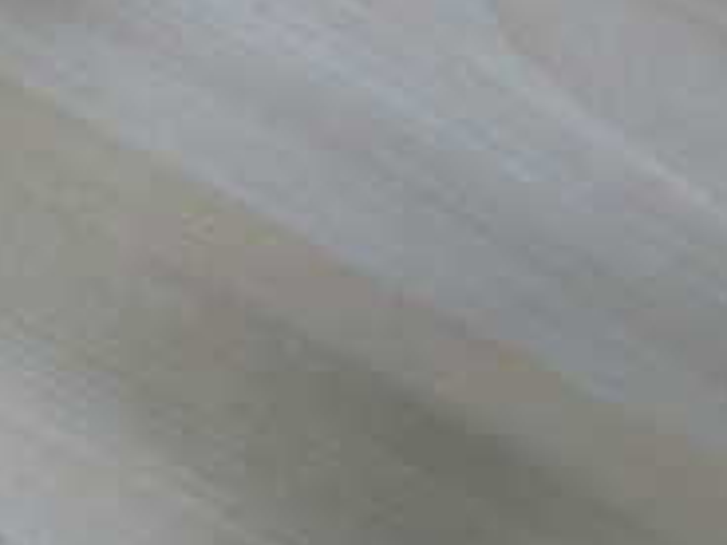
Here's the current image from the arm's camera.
Can you estimate how far the surface at <207, 404> is from the surface at <618, 104>? Measure in centimeters. Tell me briefly.
Best guess: 9.8 cm.
depth of the surface at <65, 124>
Measure in centimeters. Tell me briefly.
About 16.4 cm from the camera.
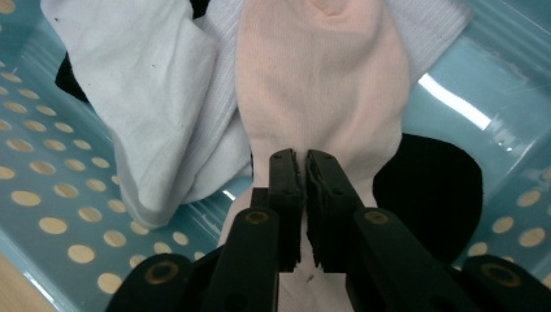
Can you estimate how far the surface at <325, 185> is from the surface at <181, 247>? Measure in centimeters. Tell me briefly.
Best guess: 9.0 cm.
depth of the surface at <182, 16>
Measure in centimeters. Tell me briefly.
About 11.9 cm from the camera.
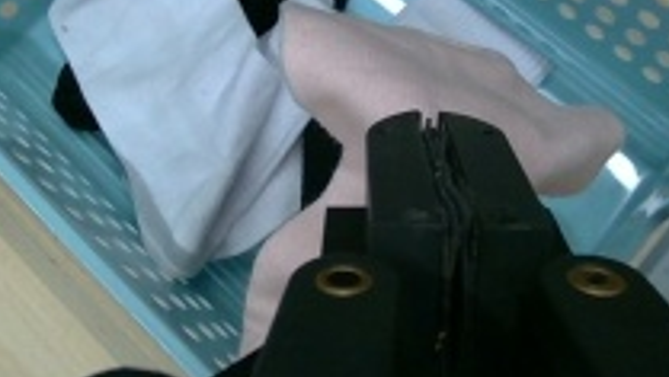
Can you estimate how far the surface at <468, 295> is from the surface at <625, 71>? Measure in centimeters. Tell me briefly.
Best guess: 25.0 cm.
depth of the surface at <625, 71>
Measure in centimeters. Tell me briefly.
About 29.4 cm from the camera.
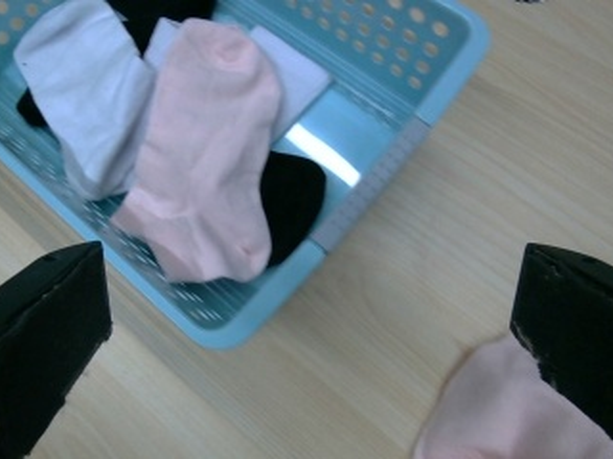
Can you estimate how far the surface at <58, 186> is from the surface at <142, 194>? Measure in centimeters. Tell me briefly.
Best guess: 4.5 cm.
depth of the surface at <531, 67>
Measure in centimeters. Tell me briefly.
About 30.5 cm from the camera.
